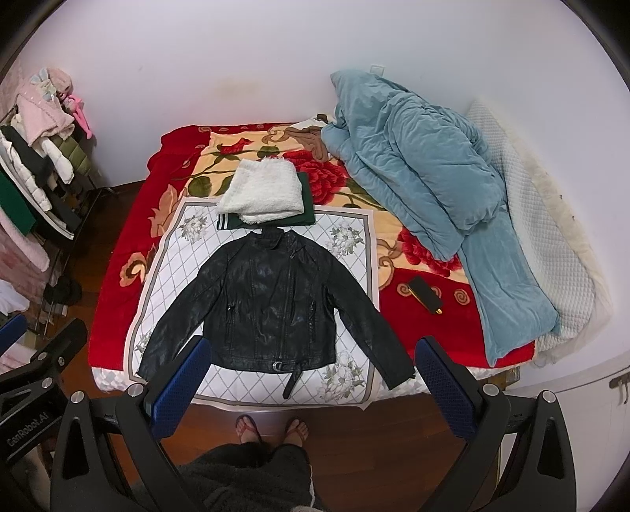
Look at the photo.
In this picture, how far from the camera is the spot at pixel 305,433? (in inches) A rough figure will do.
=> It's about 38 inches away.
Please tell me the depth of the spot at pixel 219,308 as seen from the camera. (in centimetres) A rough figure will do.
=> 76 centimetres from the camera.
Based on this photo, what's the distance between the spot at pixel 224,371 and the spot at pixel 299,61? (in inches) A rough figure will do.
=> Looks like 60 inches.
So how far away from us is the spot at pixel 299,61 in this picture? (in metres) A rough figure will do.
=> Its depth is about 0.99 metres.
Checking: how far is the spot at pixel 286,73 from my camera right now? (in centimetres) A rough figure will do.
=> Roughly 105 centimetres.
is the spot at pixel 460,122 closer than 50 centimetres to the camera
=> No.
